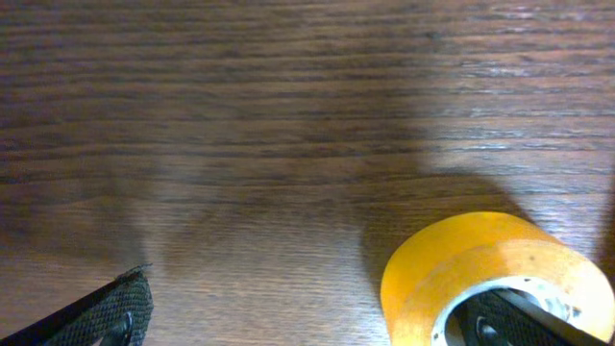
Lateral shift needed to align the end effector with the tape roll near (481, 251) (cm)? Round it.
Right by 4cm.
